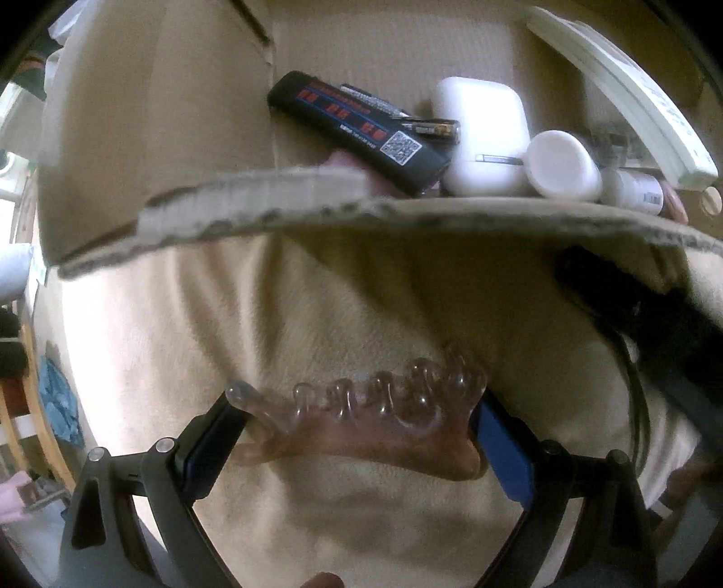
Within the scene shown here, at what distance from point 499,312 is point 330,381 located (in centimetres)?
6.6

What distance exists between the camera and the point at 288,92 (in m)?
0.08

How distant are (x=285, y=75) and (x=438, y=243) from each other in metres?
0.09

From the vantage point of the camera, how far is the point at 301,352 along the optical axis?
94 millimetres

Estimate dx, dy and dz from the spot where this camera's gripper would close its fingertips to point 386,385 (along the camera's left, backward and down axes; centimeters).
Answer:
(-1.0, 3.8, -0.8)

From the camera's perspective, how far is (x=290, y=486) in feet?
0.30

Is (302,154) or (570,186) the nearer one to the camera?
(570,186)

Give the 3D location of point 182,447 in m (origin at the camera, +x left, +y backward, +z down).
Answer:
(0.052, -0.063, 0.041)

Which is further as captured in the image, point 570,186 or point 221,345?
point 221,345

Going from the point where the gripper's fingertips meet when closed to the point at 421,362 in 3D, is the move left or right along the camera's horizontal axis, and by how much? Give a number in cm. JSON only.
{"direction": "right", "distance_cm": 2.2}

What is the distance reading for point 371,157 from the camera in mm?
78

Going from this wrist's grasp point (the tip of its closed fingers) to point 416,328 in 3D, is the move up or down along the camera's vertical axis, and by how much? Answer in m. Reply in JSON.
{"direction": "up", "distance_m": 0.028}

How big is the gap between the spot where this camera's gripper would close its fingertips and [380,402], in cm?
3.9

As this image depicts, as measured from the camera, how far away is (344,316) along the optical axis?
94 millimetres

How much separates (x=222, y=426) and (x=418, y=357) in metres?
0.07

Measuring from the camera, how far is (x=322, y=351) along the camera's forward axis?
3.69 inches

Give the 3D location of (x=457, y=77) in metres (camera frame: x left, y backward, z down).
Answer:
(-0.037, -0.073, -0.086)

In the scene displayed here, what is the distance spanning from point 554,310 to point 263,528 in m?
0.16

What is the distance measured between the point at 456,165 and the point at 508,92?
0.147 ft

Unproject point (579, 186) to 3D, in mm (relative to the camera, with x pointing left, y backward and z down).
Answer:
(-73, -63, -40)

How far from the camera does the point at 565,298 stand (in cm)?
9.1

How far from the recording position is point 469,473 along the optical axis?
0.09 m

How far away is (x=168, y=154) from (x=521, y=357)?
0.19 meters

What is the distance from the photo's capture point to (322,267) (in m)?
0.10
